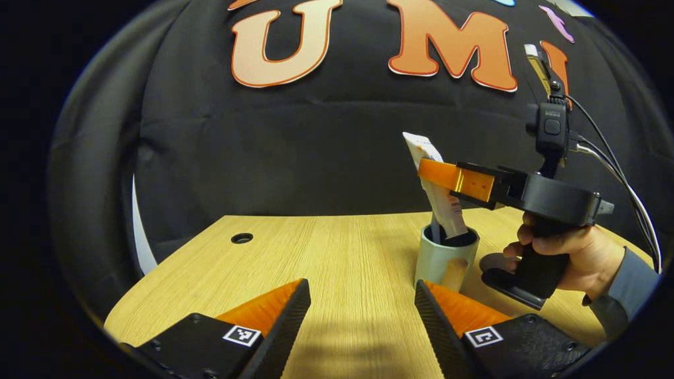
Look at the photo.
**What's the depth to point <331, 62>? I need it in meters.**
0.428 m

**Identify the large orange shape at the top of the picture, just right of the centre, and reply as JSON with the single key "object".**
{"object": "letter M"}

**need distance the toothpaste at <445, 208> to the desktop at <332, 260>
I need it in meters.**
0.254 m

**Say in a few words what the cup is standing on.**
On the wooden table

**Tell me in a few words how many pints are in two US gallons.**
16 pints

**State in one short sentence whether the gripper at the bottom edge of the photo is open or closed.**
The gripper is open.

